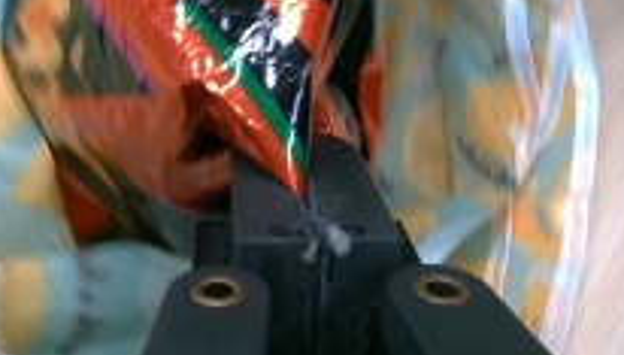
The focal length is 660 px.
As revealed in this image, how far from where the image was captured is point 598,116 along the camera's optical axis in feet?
0.88

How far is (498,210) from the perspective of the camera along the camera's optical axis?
250 millimetres

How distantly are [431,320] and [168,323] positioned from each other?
27 mm

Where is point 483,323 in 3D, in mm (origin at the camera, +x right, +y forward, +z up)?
(17, 70, -15)

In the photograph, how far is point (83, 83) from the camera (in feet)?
0.50

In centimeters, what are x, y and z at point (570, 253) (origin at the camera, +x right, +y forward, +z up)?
(9.0, 24.6, -2.6)

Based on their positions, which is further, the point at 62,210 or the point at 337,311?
the point at 62,210

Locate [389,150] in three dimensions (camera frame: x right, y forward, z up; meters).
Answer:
(0.028, 0.253, 0.011)

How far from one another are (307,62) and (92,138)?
0.09 m

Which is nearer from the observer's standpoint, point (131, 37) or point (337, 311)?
point (337, 311)

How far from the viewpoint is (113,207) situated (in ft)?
0.63

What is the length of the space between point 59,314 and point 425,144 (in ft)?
0.48

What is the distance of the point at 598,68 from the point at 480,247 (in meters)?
0.10

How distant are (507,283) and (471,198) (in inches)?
1.26

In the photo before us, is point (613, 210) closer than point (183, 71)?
No

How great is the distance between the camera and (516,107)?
265 millimetres

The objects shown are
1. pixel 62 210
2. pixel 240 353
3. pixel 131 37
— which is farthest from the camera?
pixel 62 210

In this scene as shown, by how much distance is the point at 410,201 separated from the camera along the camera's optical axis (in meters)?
0.24

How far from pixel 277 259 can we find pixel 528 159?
199 millimetres

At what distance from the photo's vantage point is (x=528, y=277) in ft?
0.79

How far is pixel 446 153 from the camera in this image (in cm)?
25.6

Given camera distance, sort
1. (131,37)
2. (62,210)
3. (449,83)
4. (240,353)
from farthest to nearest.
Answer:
(449,83), (62,210), (131,37), (240,353)

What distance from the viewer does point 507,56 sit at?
0.27m
